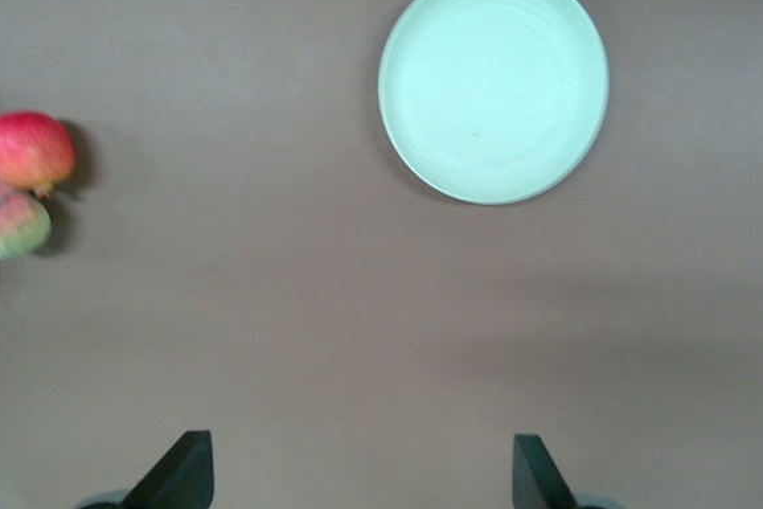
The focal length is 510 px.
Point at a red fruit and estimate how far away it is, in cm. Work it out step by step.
Pixel: (25, 146)
Opposite edges: (15, 187), (41, 113)
Size in pixels = sqrt((41 - 15)**2 + (187 - 113)**2) = 78 px
True size ~ 7.7 cm
Distance from the camera = focal length * true size / size in pixels = 510 * 7.7 / 78 = 50.3 cm
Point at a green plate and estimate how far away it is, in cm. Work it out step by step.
Pixel: (493, 82)
Opposite edges: (410, 167), (576, 2)
Size in pixels = sqrt((576 - 410)**2 + (167 - 2)**2) = 234 px
True size ~ 22.5 cm
Distance from the camera = focal length * true size / size in pixels = 510 * 22.5 / 234 = 49.0 cm
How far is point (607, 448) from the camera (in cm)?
60.6
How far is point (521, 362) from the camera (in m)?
0.588
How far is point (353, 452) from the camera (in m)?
0.619
